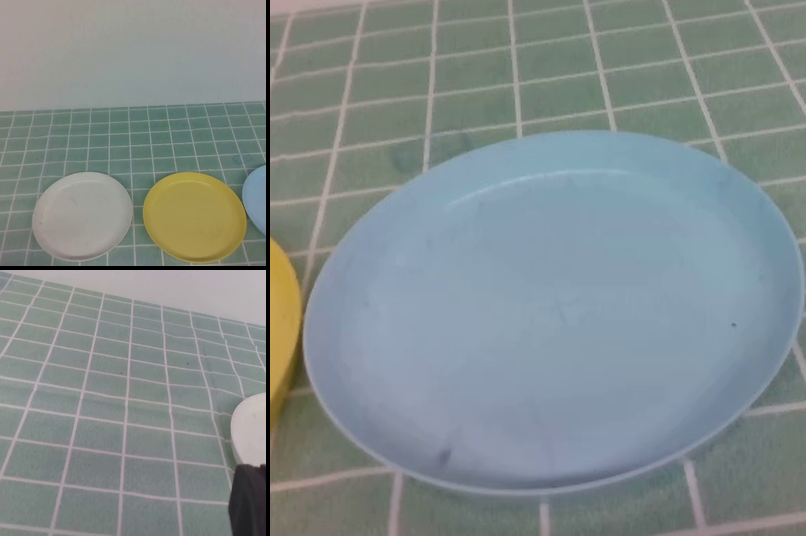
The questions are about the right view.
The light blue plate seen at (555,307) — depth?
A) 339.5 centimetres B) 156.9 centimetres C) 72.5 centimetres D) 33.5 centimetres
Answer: D) 33.5 centimetres
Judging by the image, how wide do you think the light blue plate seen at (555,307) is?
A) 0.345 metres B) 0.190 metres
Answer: B) 0.190 metres
